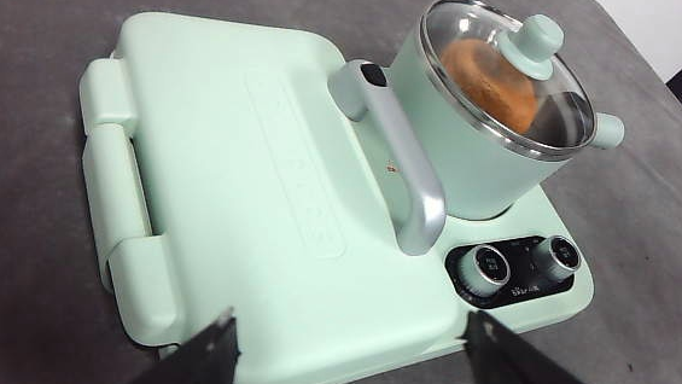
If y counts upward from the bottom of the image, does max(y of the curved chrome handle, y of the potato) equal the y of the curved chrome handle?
no
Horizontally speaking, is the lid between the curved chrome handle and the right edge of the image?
yes
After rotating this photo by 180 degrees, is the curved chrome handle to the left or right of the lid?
right
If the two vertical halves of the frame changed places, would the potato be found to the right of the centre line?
no
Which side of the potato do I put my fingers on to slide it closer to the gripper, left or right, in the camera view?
right
